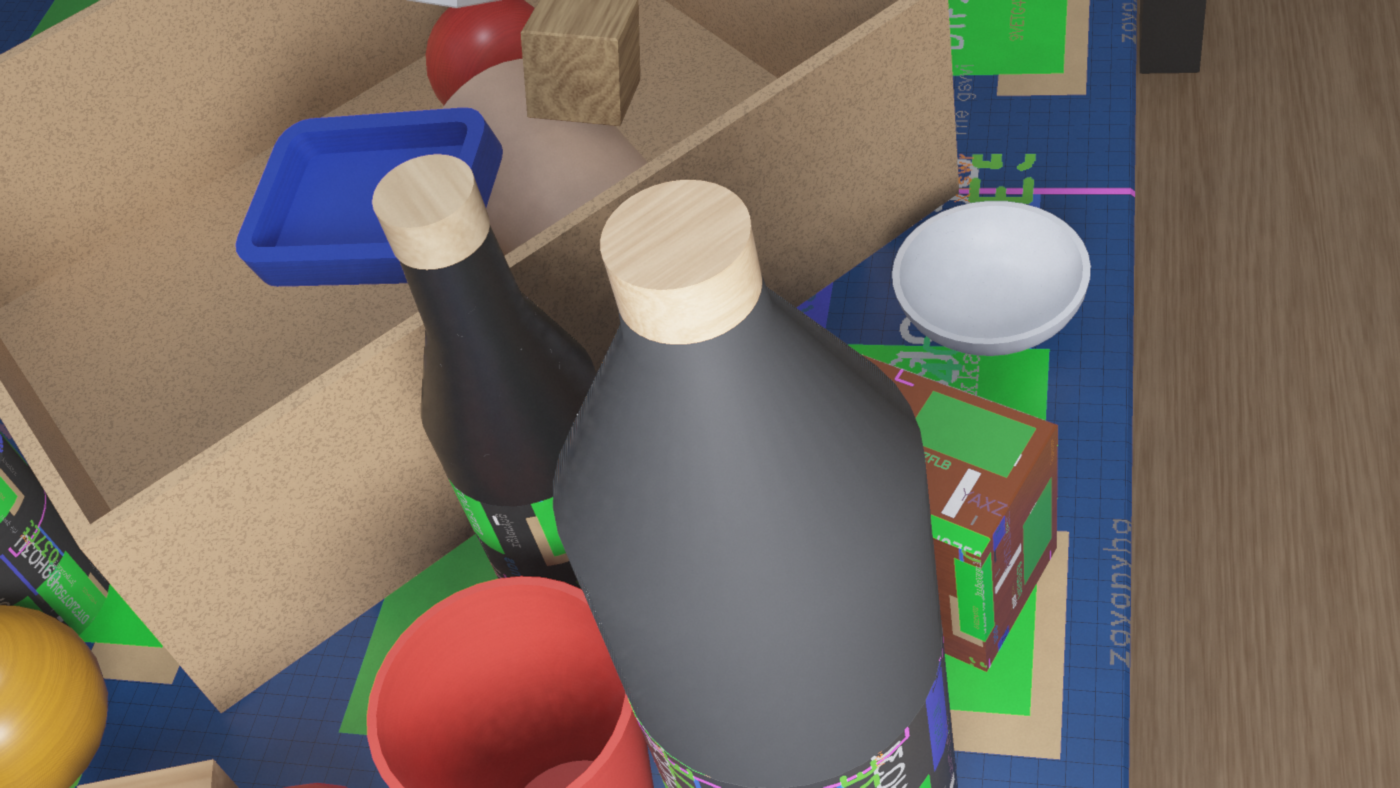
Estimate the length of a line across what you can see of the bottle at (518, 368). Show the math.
Real size ≈ 5.5 cm
Endpoints: (421, 391), (587, 353)
Size in the image = sqrt((587 - 421)^2 + (391 - 353)^2) = 170 px
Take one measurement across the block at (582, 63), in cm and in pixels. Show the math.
Real size ≈ 5.2 cm
Endpoints: (523, 63), (639, 63)
Size in the image = 639 - 523 = 116 px
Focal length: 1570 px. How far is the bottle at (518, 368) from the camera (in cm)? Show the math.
Distance = focal length * real size / size in the image = 1570 * 5.5 / 170 = 50.8 cm
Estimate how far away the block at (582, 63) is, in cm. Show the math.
Distance = focal length * real size / size in the image = 1570 * 5.2 / 116 = 70.4 cm
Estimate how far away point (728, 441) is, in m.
0.322
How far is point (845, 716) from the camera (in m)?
0.378
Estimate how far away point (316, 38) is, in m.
0.823
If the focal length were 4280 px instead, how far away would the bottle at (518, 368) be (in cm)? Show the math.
Distance = focal length * real size / size in the image = 4280 * 5.5 / 170 = 138.5 cm
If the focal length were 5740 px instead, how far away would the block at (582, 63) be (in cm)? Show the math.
Distance = focal length * real size / size in the image = 5740 * 5.2 / 116 = 257.3 cm
